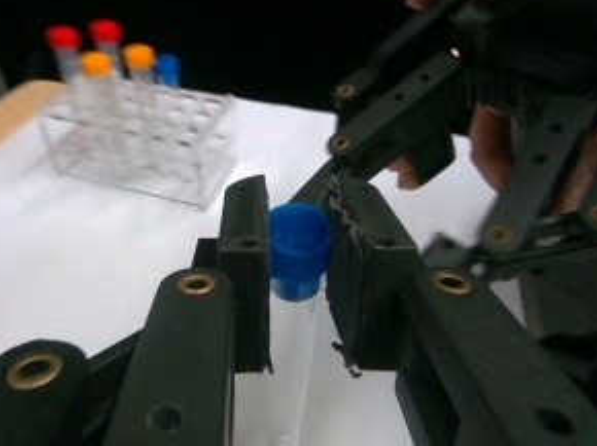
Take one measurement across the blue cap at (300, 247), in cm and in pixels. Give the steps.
Actual span ≈ 2.0 cm
Endpoints: (300, 204), (300, 299)
Apparent span = 299 − 204 = 95 px
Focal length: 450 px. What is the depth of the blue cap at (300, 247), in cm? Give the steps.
Distance from the camera = focal length × actual span / apparent span = 450 × 2.0 / 95 = 9.5 cm
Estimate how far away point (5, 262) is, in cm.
34.6
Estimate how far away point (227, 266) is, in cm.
7.3
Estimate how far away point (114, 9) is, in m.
1.028
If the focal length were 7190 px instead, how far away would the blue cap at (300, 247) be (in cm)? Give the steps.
Distance from the camera = focal length × actual span / apparent span = 7190 × 2.0 / 95 = 151.4 cm
